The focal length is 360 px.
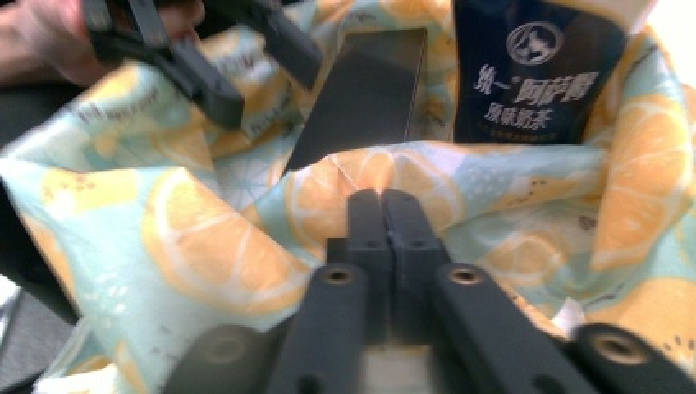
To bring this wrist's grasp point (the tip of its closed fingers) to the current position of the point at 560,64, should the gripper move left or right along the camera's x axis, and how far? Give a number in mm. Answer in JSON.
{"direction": "right", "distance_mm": 54}

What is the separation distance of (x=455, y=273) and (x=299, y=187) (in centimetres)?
7.4

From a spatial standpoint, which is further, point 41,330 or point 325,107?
point 41,330

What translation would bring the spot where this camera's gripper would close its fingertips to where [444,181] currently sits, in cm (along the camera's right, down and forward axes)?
(2.4, -1.2, 1.0)

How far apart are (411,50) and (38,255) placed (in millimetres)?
350

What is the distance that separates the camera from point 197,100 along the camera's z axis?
0.146 meters

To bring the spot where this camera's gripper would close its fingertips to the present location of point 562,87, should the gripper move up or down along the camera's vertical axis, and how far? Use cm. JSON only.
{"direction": "up", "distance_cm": 4.1}

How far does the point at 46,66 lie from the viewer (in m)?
0.234

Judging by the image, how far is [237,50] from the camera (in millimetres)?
206

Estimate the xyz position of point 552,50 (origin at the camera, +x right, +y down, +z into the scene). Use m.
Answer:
(0.059, -0.042, 0.102)

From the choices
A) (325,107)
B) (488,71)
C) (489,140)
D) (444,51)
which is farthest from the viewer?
(444,51)

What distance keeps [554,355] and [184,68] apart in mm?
154

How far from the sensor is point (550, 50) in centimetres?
10.2

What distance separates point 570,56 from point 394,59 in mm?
103

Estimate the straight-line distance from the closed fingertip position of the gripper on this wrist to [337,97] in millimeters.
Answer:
90

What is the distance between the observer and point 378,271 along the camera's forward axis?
0.254 ft

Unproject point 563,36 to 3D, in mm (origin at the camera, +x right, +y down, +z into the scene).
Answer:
(60, -44, 98)

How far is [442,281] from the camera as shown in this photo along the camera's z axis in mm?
69

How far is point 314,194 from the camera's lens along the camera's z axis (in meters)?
0.129

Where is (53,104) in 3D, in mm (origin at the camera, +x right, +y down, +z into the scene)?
(-200, -63, 241)

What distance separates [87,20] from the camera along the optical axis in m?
0.143

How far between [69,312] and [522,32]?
457 mm

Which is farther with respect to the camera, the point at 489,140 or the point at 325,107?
the point at 325,107

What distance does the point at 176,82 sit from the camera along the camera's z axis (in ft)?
0.474

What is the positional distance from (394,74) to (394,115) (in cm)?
3.2

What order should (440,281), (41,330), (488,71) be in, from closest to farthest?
(440,281), (488,71), (41,330)
